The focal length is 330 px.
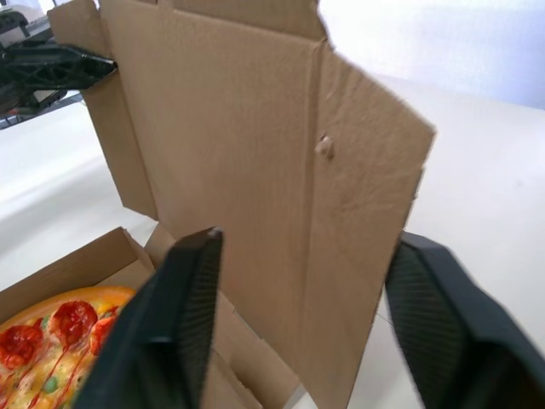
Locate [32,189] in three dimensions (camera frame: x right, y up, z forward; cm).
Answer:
(-32.5, 2.4, 44.6)

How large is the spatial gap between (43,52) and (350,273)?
0.798ft

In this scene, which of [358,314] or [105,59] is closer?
[358,314]

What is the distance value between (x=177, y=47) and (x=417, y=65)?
0.65 meters

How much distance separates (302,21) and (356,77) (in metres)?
0.02

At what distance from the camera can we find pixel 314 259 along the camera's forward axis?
11.7 centimetres

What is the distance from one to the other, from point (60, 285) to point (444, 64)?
69.2 centimetres

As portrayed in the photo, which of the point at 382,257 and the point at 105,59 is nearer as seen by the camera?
the point at 382,257

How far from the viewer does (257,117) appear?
4.43 inches

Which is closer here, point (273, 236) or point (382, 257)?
point (382, 257)

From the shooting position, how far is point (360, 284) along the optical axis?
9.6 centimetres

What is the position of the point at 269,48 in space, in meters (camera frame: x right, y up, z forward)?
(-0.001, 0.045, 0.095)

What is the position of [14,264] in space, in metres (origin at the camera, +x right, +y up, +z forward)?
(-0.263, -0.058, 0.336)

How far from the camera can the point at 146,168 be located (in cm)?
25.6

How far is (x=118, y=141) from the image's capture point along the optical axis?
0.839 ft

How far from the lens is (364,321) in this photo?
101mm

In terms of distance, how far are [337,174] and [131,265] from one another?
0.28 meters

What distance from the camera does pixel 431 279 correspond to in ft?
0.23

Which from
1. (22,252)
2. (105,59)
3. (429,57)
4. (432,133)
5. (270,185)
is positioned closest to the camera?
(432,133)

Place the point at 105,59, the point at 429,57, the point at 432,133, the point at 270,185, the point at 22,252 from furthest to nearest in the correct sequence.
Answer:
1. the point at 429,57
2. the point at 22,252
3. the point at 105,59
4. the point at 270,185
5. the point at 432,133

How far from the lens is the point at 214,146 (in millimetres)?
145

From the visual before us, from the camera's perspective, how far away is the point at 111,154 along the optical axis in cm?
26.9

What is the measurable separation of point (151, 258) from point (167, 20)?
219mm
